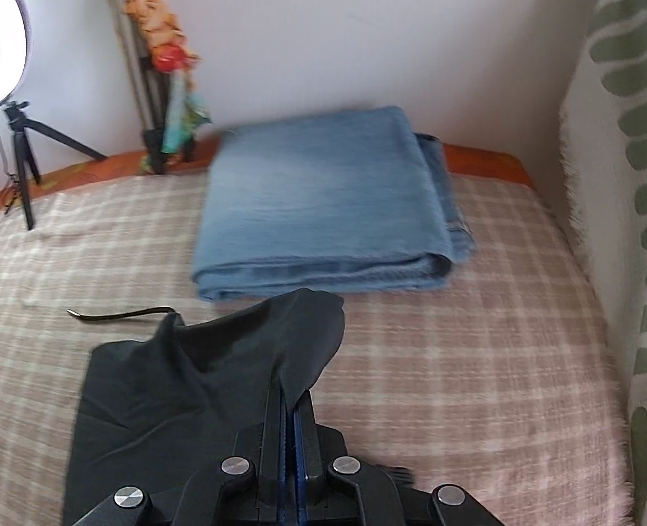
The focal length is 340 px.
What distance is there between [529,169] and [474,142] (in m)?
0.103

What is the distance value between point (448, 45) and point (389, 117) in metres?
0.138

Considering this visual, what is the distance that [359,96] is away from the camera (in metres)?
0.424

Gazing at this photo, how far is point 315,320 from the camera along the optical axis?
0.145 metres

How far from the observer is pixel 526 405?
23.4 centimetres

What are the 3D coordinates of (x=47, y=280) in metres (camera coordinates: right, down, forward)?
(-0.325, 0.010, 0.308)

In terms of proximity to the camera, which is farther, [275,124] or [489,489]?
[275,124]

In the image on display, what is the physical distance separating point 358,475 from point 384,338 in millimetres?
209

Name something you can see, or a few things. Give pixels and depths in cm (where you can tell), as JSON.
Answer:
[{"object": "bed cover", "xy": [445, 368], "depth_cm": 25.6}, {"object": "pants", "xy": [179, 368], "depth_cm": 22.2}, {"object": "folded blue garment", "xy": [323, 202], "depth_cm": 32.1}, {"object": "tripod", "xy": [22, 145], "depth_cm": 33.6}, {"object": "thin dark cord", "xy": [119, 315]}]

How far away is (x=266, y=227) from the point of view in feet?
0.979

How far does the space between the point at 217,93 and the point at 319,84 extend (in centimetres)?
13.7

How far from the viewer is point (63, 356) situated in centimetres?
25.0

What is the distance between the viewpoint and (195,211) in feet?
1.199

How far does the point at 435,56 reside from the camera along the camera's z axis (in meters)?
0.369

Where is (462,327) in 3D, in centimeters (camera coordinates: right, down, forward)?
(12.4, 5.3, 28.0)

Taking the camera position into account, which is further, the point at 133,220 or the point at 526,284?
the point at 133,220

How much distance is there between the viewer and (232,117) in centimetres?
44.2

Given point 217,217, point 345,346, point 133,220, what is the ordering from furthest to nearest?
point 133,220
point 217,217
point 345,346
